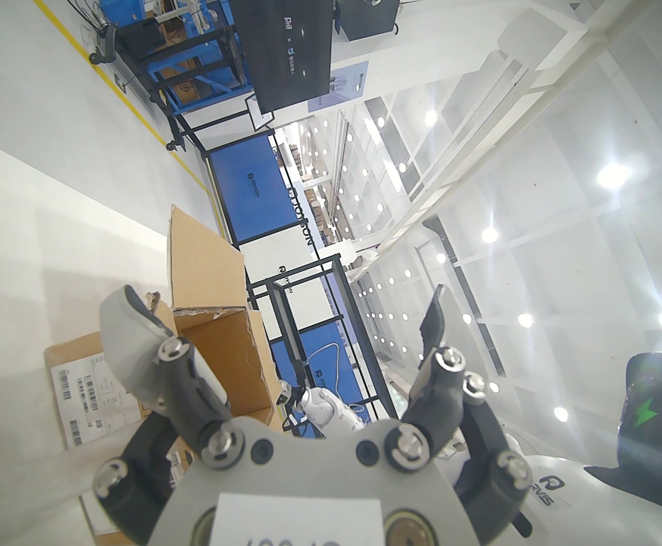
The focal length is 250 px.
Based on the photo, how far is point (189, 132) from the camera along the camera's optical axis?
9.928 feet

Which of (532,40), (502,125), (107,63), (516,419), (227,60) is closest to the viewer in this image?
(107,63)

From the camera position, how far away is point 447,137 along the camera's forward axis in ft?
13.927

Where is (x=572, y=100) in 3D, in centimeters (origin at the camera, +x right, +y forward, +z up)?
(394.2, 337.2, 273.0)

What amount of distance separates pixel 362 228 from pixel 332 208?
33.74 inches

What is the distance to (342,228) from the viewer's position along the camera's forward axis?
5.795 m

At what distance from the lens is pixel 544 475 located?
0.363 metres

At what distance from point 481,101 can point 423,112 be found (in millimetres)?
925

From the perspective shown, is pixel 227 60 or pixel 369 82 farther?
pixel 369 82

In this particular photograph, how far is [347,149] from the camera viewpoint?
5.406m

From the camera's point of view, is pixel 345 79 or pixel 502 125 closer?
pixel 345 79

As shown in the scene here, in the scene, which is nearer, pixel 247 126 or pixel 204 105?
pixel 204 105

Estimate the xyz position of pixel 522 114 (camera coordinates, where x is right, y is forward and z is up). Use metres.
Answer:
(3.454, 3.877, 2.738)

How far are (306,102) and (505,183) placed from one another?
11.916 feet

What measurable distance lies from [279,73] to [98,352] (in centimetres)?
289.2

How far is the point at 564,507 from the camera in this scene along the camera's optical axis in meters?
0.295

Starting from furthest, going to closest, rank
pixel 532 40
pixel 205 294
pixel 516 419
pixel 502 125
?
pixel 516 419
pixel 502 125
pixel 532 40
pixel 205 294

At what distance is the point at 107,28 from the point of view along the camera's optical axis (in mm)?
1636

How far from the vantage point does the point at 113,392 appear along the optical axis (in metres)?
0.256

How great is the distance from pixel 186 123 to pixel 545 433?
7602 mm

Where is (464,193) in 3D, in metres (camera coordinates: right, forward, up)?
(2.867, 4.687, 1.634)

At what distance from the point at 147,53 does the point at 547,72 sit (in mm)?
5228

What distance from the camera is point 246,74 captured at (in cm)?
244.1
